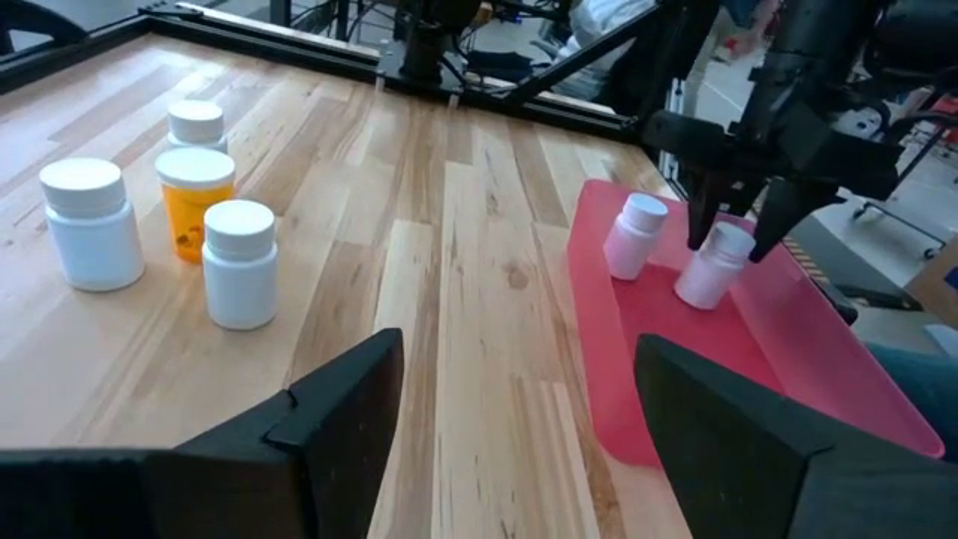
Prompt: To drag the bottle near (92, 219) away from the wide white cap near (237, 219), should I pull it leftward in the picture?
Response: Yes.

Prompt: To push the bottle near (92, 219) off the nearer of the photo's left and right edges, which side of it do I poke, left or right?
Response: Right.

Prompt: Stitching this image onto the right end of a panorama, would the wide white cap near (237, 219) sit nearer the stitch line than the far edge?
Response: Yes.

